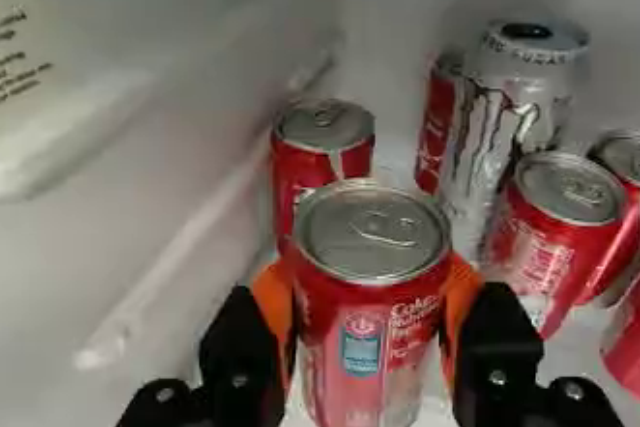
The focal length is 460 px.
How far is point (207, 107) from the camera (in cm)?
20.5
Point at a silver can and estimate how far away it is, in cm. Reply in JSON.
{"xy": [524, 70], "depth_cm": 22.4}
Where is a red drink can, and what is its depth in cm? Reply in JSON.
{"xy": [321, 138], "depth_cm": 24.3}
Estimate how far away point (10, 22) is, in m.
0.115
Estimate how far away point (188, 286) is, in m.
0.225
